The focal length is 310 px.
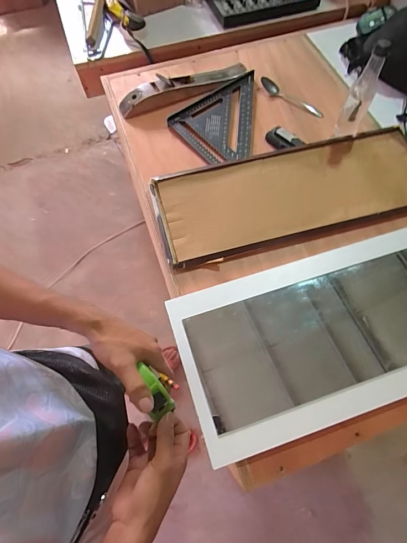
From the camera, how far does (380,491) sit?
1.089 m

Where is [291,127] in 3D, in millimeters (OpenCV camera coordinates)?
(227, -367, 811)

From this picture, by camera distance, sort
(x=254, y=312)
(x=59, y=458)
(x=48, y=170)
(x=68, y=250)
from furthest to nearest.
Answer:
1. (x=48, y=170)
2. (x=68, y=250)
3. (x=254, y=312)
4. (x=59, y=458)

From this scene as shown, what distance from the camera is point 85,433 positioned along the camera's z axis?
0.367 metres

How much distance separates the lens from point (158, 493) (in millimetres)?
346

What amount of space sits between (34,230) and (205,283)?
137.8 centimetres

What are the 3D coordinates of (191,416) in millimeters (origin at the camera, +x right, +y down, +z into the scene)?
(-48, 575, 1219)

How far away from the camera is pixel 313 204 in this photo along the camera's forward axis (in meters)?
0.684

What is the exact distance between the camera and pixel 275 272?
613 mm

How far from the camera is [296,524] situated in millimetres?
1068

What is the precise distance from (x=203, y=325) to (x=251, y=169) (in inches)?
15.03

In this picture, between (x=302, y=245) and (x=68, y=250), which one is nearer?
(x=302, y=245)

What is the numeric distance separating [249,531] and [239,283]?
102.9 centimetres

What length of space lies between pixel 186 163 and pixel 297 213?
11.25 inches

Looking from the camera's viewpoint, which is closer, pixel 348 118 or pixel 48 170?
pixel 348 118

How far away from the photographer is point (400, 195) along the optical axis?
0.696 metres

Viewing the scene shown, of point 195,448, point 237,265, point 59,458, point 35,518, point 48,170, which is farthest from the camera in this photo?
point 48,170

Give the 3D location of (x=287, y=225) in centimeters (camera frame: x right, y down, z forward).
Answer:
(18.0, -9.6, 66.6)

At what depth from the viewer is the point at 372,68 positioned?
648 mm

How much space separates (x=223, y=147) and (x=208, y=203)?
188mm

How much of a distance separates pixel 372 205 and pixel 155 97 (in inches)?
23.79

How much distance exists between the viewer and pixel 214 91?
2.834 ft
